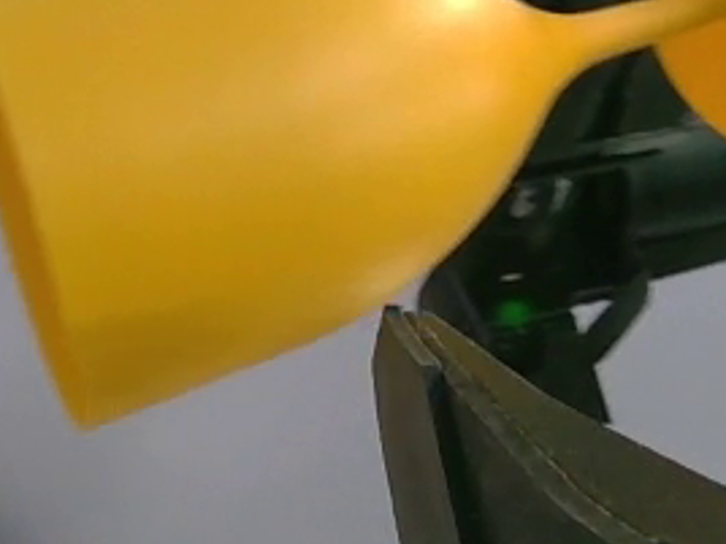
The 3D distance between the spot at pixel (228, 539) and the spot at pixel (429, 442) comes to 83.2 cm.
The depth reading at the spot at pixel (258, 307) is 17.5 cm.
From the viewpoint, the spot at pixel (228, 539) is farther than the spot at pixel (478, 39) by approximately 73.3 cm.
